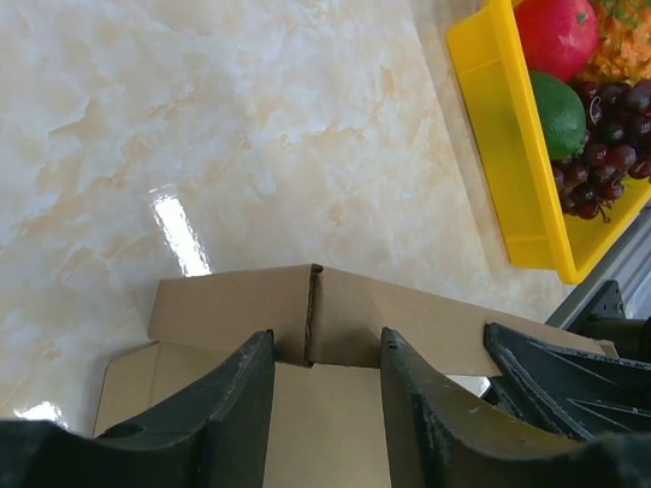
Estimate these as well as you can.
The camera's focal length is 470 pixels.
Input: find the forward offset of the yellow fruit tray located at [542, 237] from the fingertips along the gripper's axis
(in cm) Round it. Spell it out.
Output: twenty-one centimetres
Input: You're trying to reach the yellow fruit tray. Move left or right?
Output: right
